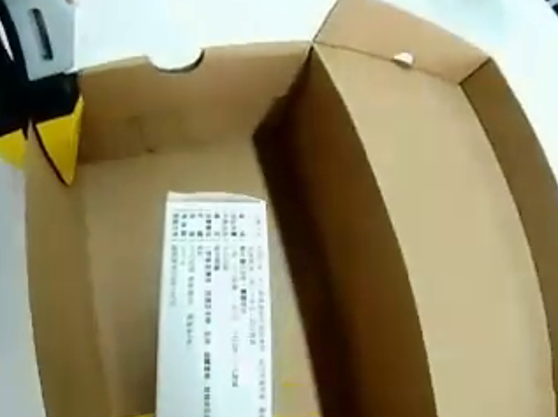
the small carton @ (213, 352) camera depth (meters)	0.08
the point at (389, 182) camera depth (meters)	0.17
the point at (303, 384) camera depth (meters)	0.21
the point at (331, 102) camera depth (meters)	0.19
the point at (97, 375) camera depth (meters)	0.17
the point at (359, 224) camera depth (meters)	0.19
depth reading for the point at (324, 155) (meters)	0.21
